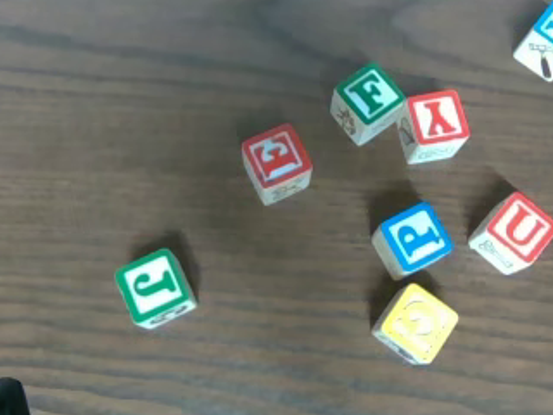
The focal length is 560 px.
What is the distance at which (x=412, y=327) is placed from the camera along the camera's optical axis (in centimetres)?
28.0

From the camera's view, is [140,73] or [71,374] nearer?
[71,374]

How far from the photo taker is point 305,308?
31.2cm

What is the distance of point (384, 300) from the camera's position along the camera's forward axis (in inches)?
12.36

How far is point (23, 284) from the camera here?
0.32 meters

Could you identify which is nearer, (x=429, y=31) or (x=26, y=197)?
(x=26, y=197)

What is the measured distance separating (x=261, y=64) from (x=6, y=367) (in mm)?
228

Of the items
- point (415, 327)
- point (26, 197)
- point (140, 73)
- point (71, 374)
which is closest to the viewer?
point (415, 327)

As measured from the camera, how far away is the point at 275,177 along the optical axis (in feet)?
0.99

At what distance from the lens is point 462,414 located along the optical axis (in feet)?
0.97

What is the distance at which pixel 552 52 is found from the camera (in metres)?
0.33

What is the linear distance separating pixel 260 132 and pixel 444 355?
16.8cm

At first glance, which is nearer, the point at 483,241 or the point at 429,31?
the point at 483,241

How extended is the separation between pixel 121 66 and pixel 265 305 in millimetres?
173

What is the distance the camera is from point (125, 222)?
1.069ft

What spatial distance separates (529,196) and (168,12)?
254 millimetres

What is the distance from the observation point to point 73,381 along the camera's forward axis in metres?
0.30

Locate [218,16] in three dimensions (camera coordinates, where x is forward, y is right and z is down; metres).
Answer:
(0.365, -0.037, -0.123)

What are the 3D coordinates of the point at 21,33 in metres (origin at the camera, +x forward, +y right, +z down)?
(0.361, -0.161, -0.110)

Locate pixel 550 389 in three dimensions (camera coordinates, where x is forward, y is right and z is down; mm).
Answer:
(301, 150, 100)

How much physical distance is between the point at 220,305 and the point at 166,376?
47 millimetres

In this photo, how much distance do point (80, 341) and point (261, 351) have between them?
98 millimetres

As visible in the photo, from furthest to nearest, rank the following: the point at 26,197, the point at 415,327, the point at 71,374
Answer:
1. the point at 26,197
2. the point at 71,374
3. the point at 415,327
